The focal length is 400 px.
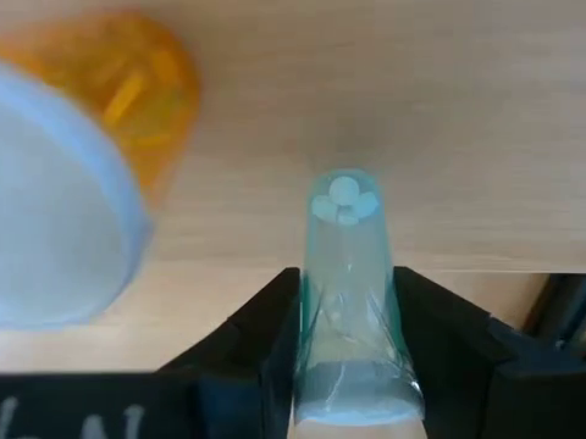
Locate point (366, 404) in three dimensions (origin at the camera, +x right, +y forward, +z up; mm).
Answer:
(15, 81, -38)

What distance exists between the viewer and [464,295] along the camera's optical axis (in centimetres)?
21.0

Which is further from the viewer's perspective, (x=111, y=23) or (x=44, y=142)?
(x=111, y=23)

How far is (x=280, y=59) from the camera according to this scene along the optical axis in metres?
0.105

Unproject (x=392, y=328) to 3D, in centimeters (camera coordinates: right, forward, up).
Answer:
(2.3, 8.9, -2.5)

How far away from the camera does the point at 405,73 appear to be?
4.14 inches

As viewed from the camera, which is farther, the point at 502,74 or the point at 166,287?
the point at 166,287

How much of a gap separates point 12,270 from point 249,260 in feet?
0.289

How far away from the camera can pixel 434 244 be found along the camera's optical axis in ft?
0.452

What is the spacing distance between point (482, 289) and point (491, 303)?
1.2 centimetres

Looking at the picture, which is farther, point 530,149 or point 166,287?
point 166,287

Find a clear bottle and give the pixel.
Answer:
(344, 304)

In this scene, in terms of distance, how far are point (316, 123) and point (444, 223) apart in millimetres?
57

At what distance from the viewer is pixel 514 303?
21.2 cm

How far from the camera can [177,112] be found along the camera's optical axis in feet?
0.354

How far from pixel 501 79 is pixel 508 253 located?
6.5 cm

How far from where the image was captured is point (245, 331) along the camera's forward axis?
0.069 meters

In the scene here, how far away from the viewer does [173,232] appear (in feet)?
0.462
